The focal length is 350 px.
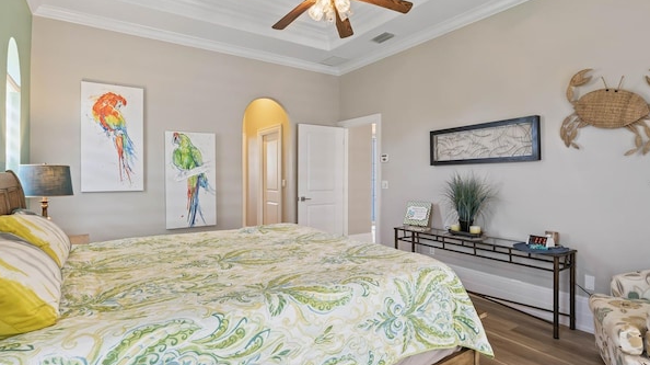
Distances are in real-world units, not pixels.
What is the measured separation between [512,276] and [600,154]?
52.2 inches

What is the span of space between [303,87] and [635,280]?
4.34 m

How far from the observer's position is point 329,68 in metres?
5.45

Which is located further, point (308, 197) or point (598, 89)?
point (308, 197)

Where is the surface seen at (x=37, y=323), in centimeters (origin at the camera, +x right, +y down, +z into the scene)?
(-88, 43, 111)

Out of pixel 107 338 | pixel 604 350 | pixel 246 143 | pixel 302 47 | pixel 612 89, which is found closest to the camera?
pixel 107 338

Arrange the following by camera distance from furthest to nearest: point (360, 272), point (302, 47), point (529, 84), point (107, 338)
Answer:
point (302, 47) → point (529, 84) → point (360, 272) → point (107, 338)

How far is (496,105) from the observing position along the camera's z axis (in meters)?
3.47

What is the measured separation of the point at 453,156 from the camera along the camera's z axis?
3834 millimetres

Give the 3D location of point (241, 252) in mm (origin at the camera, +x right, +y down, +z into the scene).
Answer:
(-518, 435, 2206)

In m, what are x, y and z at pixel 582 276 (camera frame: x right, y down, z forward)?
(2.11, 0.77, 2.85)

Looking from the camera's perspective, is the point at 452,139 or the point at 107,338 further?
the point at 452,139

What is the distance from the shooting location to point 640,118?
251 cm

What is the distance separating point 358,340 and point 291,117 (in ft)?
13.4

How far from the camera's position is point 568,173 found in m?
2.93

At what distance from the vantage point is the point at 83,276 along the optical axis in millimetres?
1714

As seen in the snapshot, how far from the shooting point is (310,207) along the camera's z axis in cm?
522

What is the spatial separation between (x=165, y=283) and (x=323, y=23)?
3697 mm

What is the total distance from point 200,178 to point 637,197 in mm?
4268

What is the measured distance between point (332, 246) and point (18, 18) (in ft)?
10.3

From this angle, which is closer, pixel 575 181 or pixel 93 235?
pixel 575 181

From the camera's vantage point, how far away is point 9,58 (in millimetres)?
2844

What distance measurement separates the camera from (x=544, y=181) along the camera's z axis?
3.10 m
